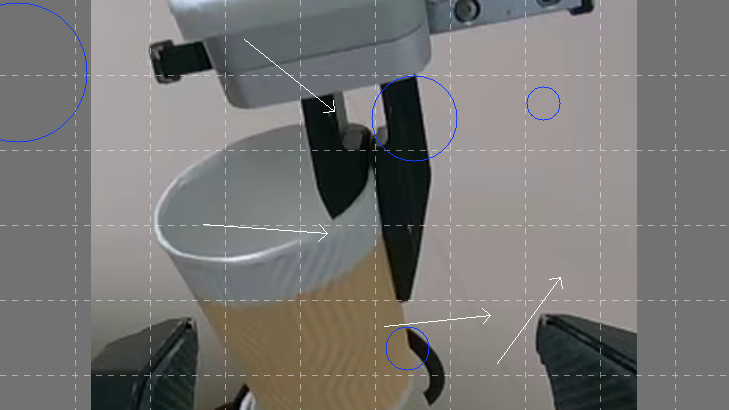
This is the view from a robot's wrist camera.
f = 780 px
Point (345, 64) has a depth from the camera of six inches.
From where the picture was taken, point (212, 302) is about nine inches away.
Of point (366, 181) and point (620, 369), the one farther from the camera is point (366, 181).
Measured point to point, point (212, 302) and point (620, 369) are six inches apart.
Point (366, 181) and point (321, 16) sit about three inches from each other.
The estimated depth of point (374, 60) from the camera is six inches.
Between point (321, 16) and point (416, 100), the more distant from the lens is point (416, 100).
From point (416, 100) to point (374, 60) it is two inches.
